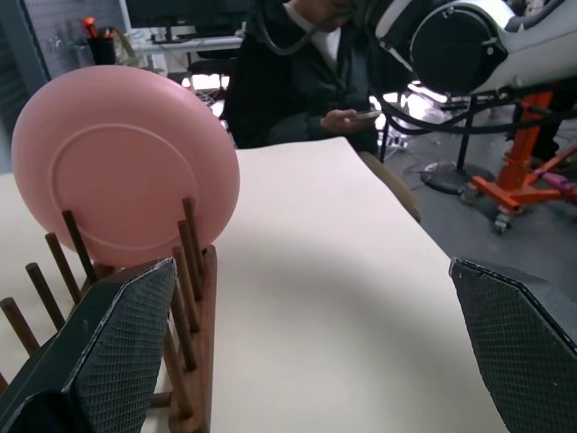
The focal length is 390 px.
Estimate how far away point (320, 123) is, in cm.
97.3
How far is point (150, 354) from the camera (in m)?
0.09
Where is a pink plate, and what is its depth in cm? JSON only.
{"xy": [113, 142], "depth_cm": 31.5}
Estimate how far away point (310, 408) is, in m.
0.27
